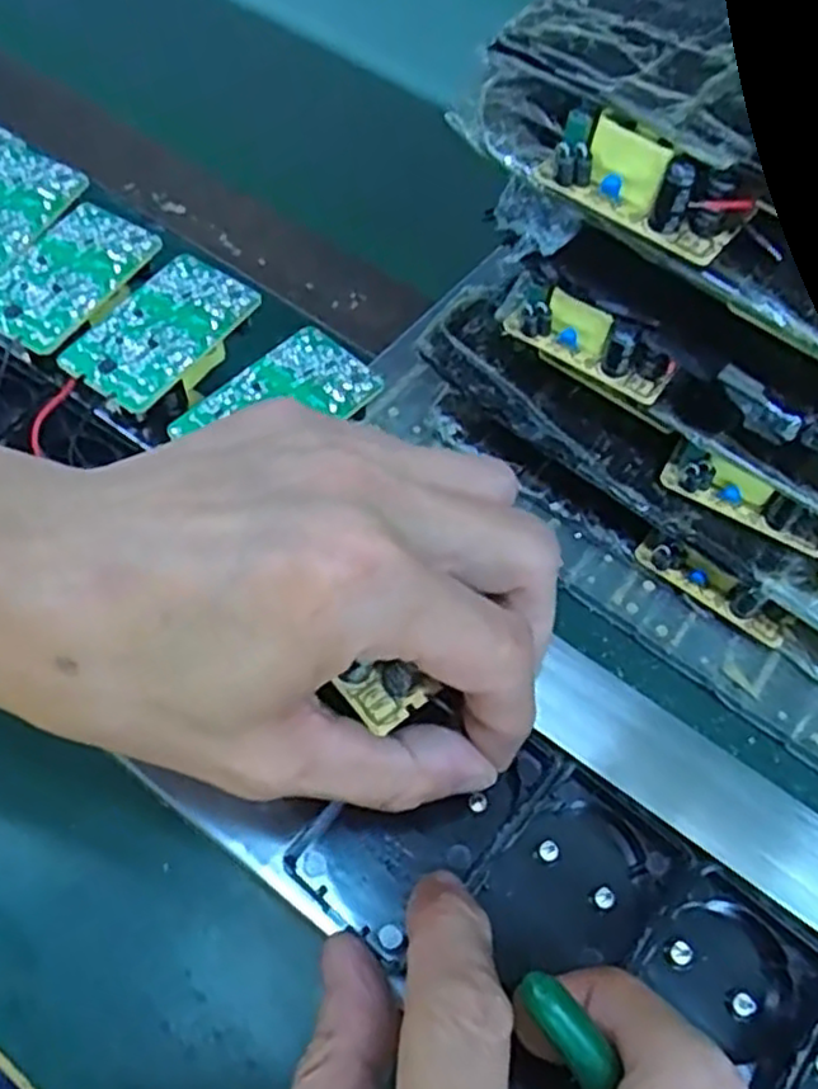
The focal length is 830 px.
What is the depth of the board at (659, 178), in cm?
25.3
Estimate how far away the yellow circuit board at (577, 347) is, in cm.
30.0
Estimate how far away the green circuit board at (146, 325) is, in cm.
28.2
